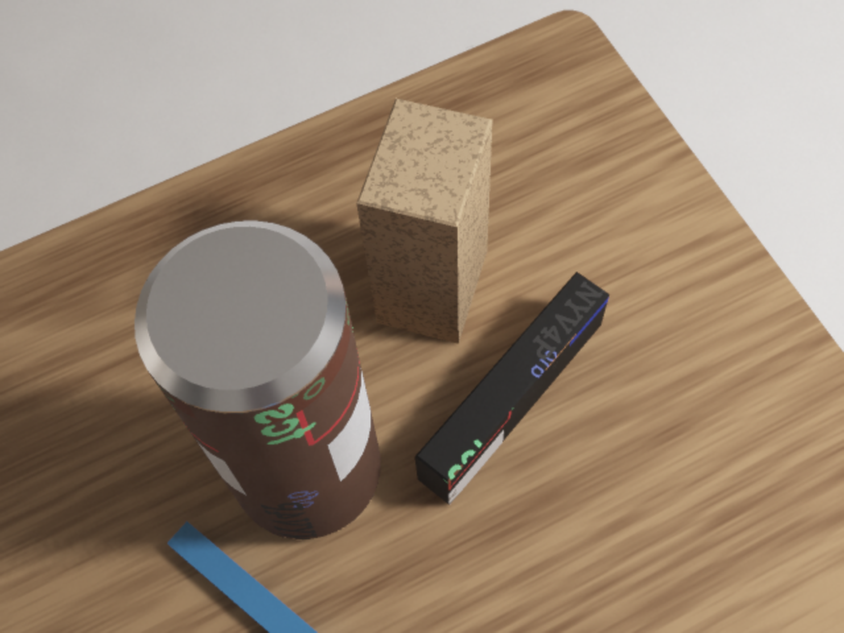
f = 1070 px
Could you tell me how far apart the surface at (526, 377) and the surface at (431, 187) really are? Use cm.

8

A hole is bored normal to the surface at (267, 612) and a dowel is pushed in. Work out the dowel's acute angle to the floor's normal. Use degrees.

0

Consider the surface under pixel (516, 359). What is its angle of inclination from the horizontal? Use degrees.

0

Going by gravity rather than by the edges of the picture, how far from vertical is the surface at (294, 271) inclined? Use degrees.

90

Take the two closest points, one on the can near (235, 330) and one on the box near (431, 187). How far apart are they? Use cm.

4

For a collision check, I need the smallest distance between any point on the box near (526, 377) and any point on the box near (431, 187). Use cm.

2

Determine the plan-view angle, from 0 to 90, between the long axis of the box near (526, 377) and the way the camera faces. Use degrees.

44

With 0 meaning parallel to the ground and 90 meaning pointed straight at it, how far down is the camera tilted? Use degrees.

64

